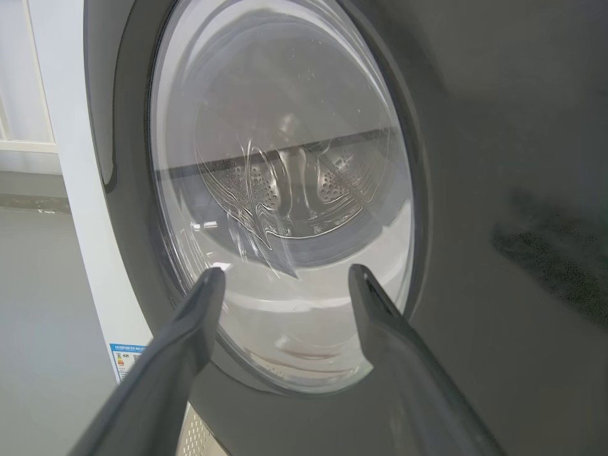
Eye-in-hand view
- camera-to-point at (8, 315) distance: 66.7 cm
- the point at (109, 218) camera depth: 35.2 cm
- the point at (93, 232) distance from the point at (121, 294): 10.3 cm
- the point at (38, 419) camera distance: 49.2 cm
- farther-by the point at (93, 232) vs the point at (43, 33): 10.2 cm
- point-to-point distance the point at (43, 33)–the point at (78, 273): 70.4 cm
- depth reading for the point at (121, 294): 43.9 cm
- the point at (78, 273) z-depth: 81.4 cm
